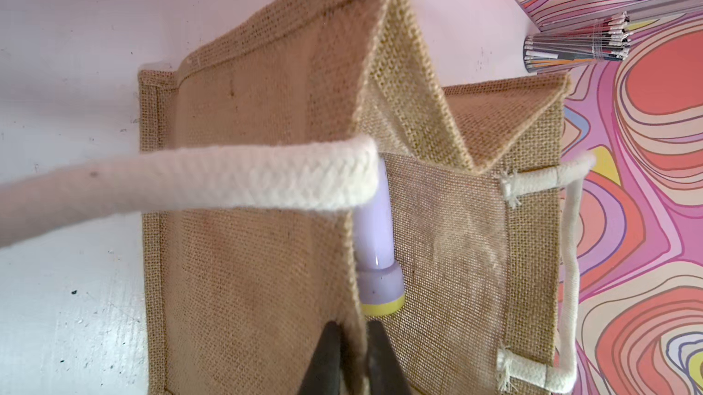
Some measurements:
Laterally, the lilac flashlight seen at (383, 276) lies away from the gripper tips by 1.1 inches right.
Projected onto the approach axis, the distance from the fingertips to the lilac flashlight seen at (383, 276) comes to 5.2 inches.
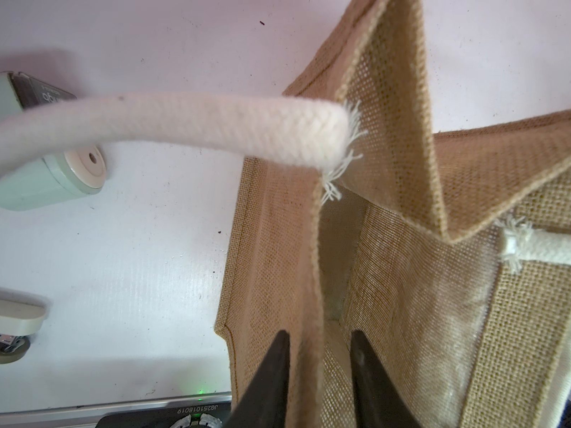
Laterally, the pale green pencil sharpener seen at (64, 176) lies away from the gripper tips by 7.6 inches left.
Projected onto the approach axis, the distance from the fingertips to the pale green pencil sharpener seen at (64, 176) comes to 4.3 inches.
